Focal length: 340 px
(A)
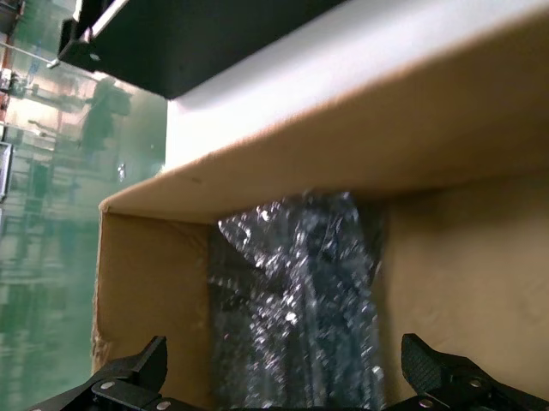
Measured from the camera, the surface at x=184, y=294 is 309 millimetres away.
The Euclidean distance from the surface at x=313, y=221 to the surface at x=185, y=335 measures 161 millimetres.
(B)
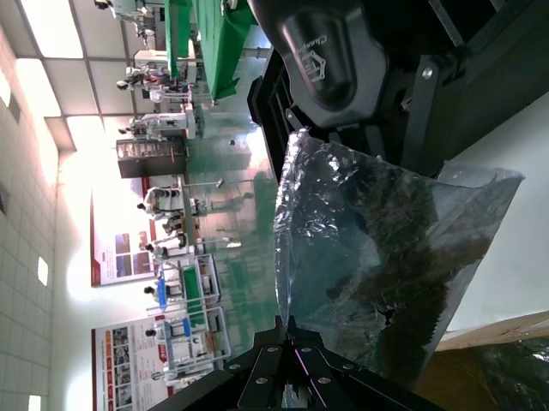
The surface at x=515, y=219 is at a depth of 385 millimetres.
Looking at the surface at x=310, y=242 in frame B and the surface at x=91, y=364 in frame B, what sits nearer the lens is the surface at x=310, y=242 in frame B.
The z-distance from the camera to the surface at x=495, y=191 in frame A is 227 millimetres.
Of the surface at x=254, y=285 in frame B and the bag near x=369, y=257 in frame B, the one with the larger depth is the surface at x=254, y=285 in frame B.
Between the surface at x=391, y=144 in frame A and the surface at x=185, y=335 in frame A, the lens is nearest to the surface at x=391, y=144 in frame A.
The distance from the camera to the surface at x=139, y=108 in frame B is 7411 millimetres.
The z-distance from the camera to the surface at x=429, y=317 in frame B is 179 millimetres.
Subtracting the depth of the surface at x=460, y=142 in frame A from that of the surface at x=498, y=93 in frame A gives -42 millimetres.
